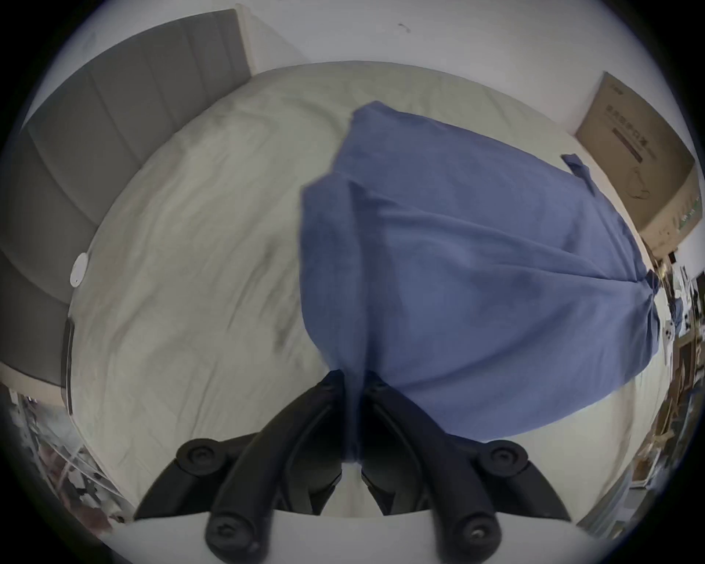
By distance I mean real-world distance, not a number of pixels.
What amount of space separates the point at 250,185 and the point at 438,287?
0.617 feet

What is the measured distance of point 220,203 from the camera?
0.542 feet

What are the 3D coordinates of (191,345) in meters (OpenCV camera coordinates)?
(-0.114, 0.044, 0.115)

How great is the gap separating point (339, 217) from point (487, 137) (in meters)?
0.25

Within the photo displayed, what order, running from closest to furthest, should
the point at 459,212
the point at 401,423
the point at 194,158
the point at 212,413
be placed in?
the point at 401,423 → the point at 212,413 → the point at 459,212 → the point at 194,158

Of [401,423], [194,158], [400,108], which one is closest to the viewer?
[401,423]

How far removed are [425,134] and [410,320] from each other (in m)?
0.21

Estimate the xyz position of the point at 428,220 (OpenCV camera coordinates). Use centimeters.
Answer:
(5.6, -4.6, 14.5)

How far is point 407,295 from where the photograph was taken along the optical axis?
0.417 feet

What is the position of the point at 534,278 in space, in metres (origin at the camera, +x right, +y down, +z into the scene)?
(0.148, -0.004, 0.128)

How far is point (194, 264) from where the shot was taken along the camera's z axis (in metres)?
0.14

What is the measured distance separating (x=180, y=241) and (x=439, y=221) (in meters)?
0.23

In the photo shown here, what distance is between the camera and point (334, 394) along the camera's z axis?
0.272 feet

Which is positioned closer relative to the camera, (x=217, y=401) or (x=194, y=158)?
(x=217, y=401)

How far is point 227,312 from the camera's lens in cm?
12.5

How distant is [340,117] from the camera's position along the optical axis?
0.23 m

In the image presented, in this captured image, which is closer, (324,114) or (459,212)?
(459,212)

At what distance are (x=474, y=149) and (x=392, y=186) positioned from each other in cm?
13.4

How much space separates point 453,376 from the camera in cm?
11.2

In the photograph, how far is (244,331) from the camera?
0.393ft

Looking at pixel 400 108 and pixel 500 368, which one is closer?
pixel 500 368

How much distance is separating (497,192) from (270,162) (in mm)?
233

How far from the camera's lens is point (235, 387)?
105mm
